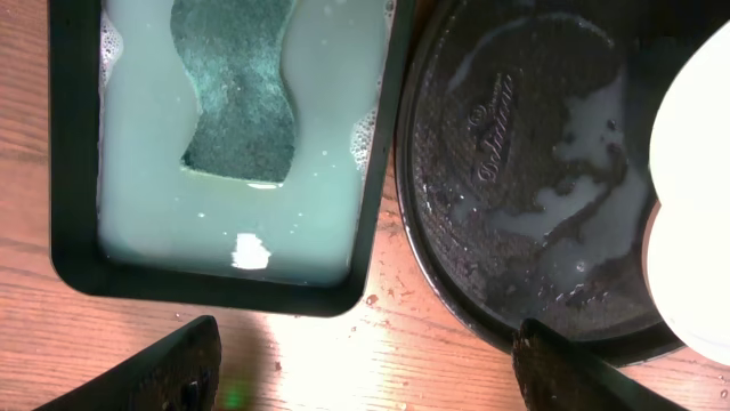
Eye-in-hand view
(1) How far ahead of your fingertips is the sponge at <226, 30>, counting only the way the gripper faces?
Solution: 16.4 cm
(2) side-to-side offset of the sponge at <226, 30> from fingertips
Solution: Left: 8.1 cm
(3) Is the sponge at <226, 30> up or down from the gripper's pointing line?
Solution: Up
